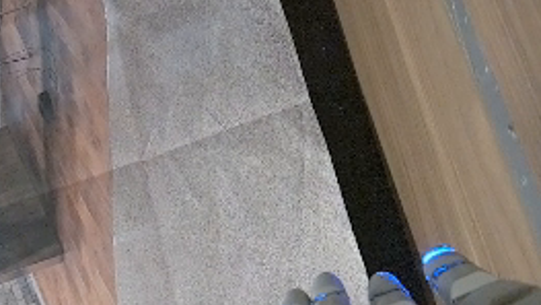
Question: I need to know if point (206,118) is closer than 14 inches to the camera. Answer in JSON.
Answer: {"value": false}

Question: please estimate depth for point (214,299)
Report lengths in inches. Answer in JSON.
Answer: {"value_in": 18.0}

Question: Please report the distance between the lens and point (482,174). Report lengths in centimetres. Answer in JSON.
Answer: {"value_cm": 30.4}

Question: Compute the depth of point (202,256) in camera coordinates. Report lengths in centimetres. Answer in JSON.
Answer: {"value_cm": 47.3}

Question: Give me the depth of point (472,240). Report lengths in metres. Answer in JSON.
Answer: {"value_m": 0.339}

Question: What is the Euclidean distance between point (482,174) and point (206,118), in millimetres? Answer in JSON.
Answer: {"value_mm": 304}

